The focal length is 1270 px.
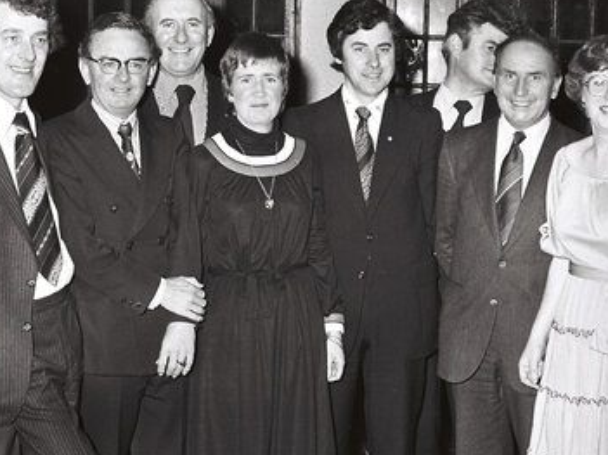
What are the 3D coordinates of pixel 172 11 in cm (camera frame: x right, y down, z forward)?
(-39, -65, 378)

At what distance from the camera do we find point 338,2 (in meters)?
6.92

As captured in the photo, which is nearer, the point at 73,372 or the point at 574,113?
the point at 73,372

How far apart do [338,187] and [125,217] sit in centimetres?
61

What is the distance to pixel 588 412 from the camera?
322cm

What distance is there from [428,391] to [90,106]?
129 cm

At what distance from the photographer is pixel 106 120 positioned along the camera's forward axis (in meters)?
3.34

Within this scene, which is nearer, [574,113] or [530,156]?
[530,156]

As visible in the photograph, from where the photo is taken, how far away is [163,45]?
3788 millimetres

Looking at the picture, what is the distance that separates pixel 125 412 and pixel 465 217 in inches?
42.2

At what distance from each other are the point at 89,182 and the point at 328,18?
12.5 feet

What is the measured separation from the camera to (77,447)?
10.3ft

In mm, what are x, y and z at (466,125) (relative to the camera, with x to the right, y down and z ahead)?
(529, -332, 4081)

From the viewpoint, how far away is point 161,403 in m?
3.51

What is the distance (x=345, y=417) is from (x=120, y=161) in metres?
0.98

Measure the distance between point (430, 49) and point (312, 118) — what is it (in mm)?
3541

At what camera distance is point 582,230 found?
10.7 ft

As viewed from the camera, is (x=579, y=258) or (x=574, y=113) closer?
(x=579, y=258)

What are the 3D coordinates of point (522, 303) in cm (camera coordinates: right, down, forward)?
(60, 21, 347)

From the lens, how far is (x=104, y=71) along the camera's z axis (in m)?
3.29

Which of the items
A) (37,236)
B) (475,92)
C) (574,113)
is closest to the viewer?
(37,236)

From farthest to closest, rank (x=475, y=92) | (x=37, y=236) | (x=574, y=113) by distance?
(x=574, y=113)
(x=475, y=92)
(x=37, y=236)

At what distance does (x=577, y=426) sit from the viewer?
3231 millimetres
